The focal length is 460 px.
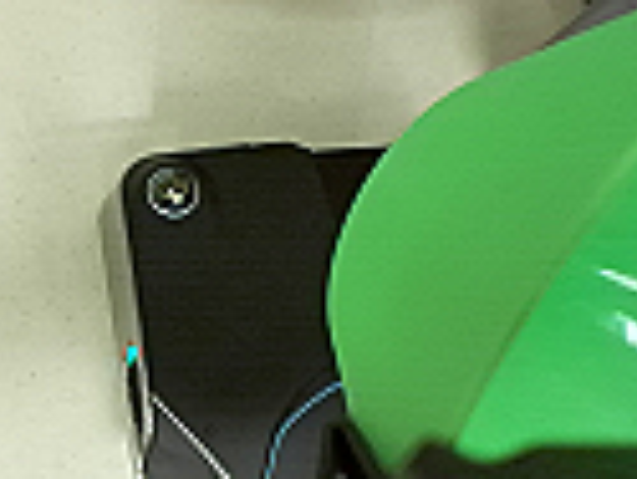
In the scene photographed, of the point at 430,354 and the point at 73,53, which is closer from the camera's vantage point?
the point at 430,354

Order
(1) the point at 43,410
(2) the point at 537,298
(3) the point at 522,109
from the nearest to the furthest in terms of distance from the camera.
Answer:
(2) the point at 537,298
(3) the point at 522,109
(1) the point at 43,410

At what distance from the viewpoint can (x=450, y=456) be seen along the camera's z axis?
3.57 inches

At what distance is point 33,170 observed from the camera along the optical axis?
0.704 m

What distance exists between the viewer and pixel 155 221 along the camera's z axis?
0.454 m

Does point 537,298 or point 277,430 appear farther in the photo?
point 277,430

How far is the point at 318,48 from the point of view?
0.925m

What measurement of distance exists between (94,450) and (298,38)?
81.7 cm

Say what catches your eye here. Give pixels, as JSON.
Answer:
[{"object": "green bowl", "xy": [542, 257]}]

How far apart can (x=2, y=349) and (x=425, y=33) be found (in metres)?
0.977

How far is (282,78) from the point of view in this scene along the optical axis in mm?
889

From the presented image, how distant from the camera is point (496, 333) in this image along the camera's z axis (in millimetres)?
112

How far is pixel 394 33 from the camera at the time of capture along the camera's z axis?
0.977 m

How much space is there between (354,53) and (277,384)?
0.742 metres

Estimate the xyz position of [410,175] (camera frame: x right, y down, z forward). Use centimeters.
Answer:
(2.9, -2.0, 14.9)

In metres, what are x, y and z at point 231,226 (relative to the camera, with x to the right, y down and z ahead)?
(-0.091, -0.013, 0.477)

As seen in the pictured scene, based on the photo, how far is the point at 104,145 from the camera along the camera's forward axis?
75.6 cm

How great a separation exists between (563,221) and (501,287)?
0.87 inches
